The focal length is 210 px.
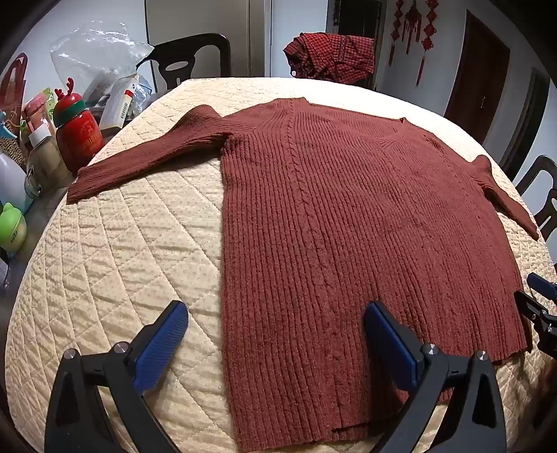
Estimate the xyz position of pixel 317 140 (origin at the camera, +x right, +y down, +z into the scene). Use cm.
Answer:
(4.7, -11.0, 21.7)

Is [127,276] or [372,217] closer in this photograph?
[127,276]

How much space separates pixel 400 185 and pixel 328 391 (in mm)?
184

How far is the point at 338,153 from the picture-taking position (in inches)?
7.96

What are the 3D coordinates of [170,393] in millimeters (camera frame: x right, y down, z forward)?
(-55, 81, 81)

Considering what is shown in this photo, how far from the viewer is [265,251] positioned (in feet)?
0.425

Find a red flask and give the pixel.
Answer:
(78, 132)

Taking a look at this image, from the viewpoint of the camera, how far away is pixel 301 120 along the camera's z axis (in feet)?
0.815

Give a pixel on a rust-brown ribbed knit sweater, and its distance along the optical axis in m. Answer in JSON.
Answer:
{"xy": [348, 216], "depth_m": 0.148}

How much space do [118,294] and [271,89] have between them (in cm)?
46.6

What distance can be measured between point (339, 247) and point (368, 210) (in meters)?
0.046

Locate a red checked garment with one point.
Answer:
(331,56)

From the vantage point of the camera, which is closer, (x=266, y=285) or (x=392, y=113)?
(x=266, y=285)

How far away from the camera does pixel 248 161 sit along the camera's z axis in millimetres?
186

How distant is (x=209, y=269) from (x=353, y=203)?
0.116 metres

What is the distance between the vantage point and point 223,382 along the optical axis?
0.291 feet

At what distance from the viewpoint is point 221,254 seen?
135 millimetres

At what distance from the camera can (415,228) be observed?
0.472ft

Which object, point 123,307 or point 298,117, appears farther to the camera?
point 298,117

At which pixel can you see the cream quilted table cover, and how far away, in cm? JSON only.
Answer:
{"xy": [122, 251], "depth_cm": 13.3}

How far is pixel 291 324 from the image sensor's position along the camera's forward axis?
0.102 m
